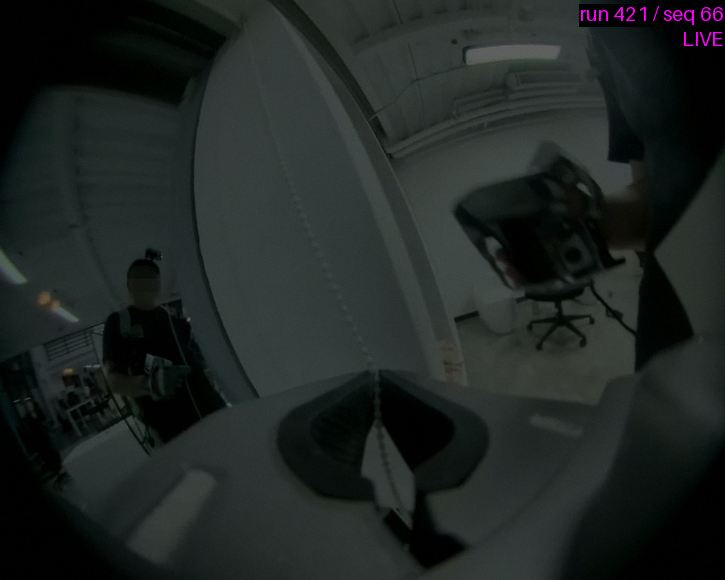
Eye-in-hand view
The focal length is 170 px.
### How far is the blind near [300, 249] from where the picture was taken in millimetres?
About 170 millimeters

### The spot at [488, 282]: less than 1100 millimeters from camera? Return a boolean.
False

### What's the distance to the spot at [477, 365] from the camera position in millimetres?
About 1314 millimeters

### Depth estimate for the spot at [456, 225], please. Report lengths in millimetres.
About 2037 millimeters

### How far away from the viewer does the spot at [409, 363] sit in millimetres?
About 154 millimeters

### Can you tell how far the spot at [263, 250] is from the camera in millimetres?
About 190 millimeters

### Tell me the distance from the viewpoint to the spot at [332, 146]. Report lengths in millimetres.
About 138 millimeters

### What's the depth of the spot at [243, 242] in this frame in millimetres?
About 201 millimeters

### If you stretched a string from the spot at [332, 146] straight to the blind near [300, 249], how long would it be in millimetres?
About 110 millimeters

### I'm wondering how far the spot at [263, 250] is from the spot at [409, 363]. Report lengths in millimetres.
About 211 millimeters

